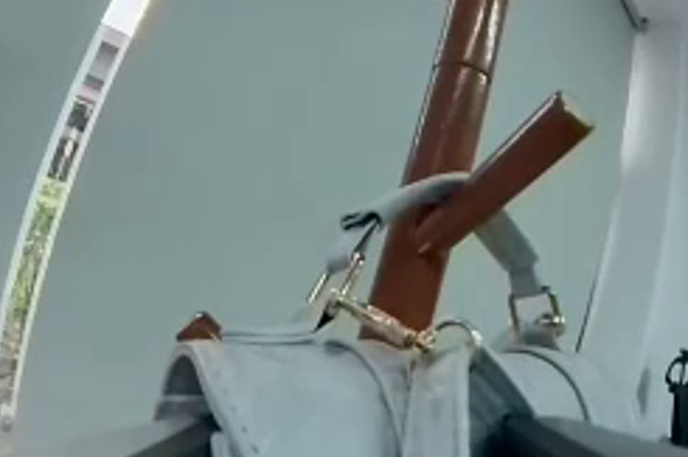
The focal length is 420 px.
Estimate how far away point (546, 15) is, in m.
1.157
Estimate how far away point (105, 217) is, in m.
0.474
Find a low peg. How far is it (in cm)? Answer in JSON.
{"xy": [495, 166], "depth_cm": 13.0}
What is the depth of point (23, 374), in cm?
41.6
